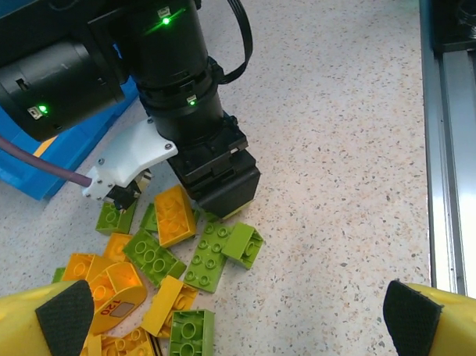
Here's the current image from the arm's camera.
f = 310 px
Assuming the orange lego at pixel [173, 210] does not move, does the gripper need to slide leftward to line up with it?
yes
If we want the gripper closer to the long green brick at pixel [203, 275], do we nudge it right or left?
left
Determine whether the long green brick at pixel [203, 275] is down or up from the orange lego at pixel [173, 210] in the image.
down
